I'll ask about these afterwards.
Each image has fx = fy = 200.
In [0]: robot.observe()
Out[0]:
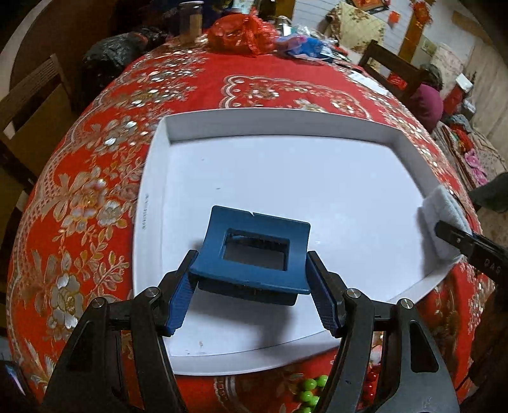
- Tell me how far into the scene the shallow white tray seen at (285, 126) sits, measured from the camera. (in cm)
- roughly 20.6 centimeters
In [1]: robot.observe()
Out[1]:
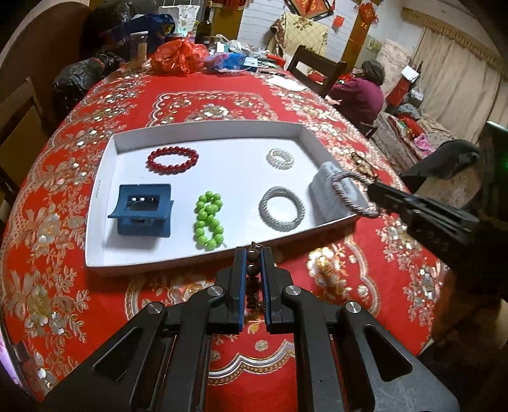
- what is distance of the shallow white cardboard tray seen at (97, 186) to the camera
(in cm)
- roughly 18.0 centimeters
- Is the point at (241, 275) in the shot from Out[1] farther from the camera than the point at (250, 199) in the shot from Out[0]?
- no
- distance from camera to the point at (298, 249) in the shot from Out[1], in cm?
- roughly 21.7 centimeters
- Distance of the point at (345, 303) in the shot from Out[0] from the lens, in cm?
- roughly 7.0 centimeters
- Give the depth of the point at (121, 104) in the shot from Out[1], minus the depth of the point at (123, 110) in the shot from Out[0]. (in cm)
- 12.3 centimeters
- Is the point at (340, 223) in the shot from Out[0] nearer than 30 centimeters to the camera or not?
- yes
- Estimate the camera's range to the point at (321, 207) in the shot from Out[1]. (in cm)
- roughly 24.5 centimeters
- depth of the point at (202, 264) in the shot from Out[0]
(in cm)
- roughly 9.7 centimeters
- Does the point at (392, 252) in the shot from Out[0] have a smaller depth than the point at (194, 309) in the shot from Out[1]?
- no
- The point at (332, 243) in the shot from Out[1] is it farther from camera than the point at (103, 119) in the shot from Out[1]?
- no
